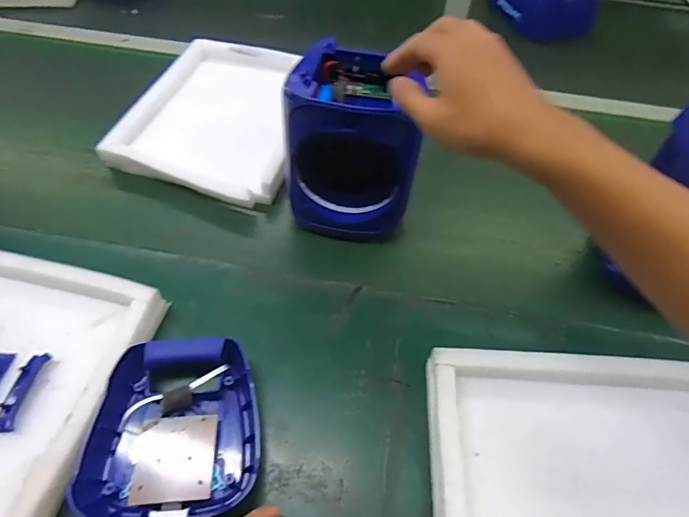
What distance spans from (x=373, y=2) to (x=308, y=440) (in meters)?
1.250

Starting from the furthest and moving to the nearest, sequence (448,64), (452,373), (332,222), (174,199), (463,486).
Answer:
(174,199) → (332,222) → (452,373) → (463,486) → (448,64)

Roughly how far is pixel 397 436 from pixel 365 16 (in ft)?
4.102

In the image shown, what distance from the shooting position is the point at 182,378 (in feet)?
1.685

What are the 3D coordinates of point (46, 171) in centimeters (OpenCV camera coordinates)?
(-49.4, -14.5, 72.8)

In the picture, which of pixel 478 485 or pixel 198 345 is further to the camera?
pixel 198 345

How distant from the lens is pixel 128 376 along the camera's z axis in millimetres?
473

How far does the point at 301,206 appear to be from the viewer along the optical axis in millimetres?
624

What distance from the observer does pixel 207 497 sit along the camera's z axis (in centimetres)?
41.7

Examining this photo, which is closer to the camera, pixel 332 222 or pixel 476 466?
pixel 476 466

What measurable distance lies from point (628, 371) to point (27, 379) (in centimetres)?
66.5

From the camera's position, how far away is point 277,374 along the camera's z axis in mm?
529

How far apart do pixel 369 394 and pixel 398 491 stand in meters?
0.104

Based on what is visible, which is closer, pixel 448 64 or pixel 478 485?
pixel 448 64

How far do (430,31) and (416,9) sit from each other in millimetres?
1003

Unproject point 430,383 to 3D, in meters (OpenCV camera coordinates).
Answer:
(0.096, 0.140, 0.495)

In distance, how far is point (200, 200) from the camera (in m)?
0.706

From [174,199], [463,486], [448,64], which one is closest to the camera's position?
[448,64]

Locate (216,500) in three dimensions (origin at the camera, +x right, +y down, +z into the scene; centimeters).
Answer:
(-12.2, 23.1, 41.9)

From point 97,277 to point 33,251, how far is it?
114 mm

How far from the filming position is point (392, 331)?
55.8cm

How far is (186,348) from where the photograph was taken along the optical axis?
1.630ft

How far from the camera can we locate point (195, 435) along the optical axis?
449mm
